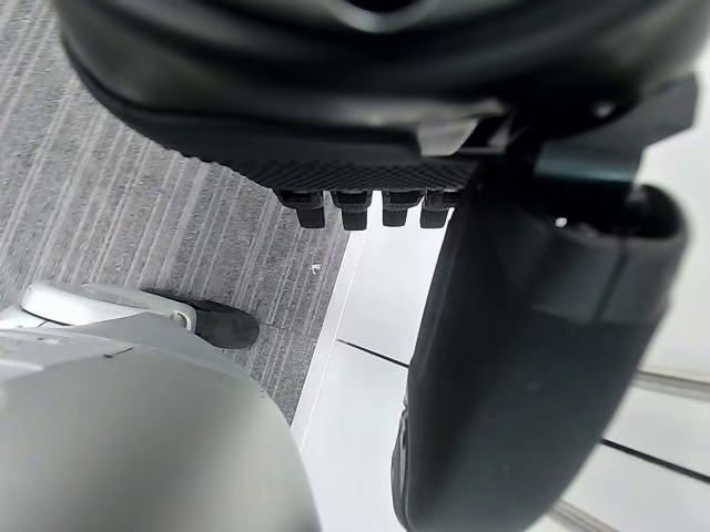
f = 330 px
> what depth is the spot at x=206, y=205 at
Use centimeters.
The depth is 54.4cm.
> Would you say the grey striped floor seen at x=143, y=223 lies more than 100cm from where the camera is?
no
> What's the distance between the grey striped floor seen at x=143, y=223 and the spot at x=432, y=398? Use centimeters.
Roughly 58.6cm in a straight line.
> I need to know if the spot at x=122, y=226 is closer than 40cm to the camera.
no
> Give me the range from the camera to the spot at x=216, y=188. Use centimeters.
Maybe 55.0cm.
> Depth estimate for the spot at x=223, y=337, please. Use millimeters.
I'd estimate 529mm.
